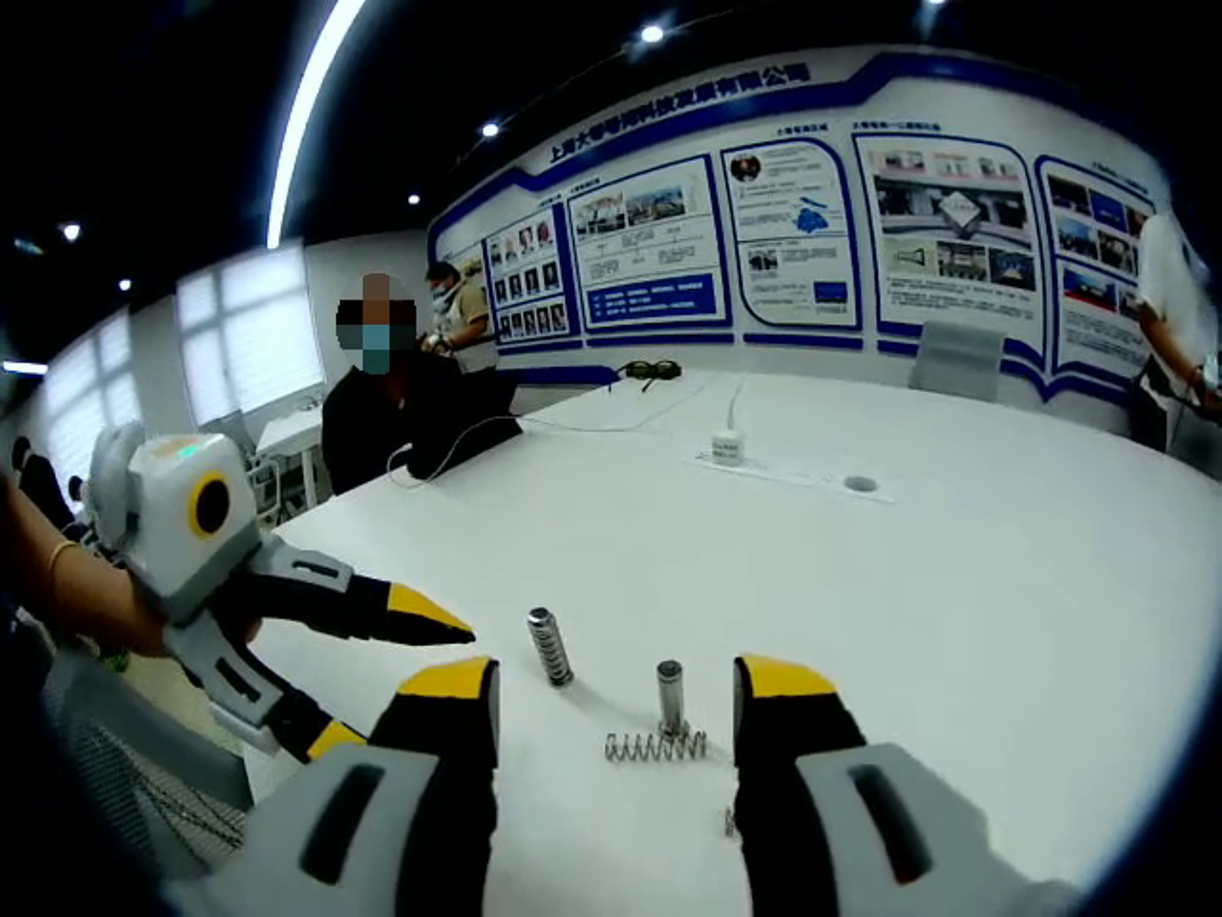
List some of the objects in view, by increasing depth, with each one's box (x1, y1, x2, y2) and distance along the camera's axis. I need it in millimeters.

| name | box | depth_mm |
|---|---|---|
| metal spring | [605, 732, 706, 762] | 173 |
| metal pin | [657, 659, 687, 739] | 174 |
| metal spring | [527, 608, 573, 686] | 205 |
| white power adapter | [712, 428, 745, 466] | 476 |
| black laptop | [405, 369, 521, 480] | 636 |

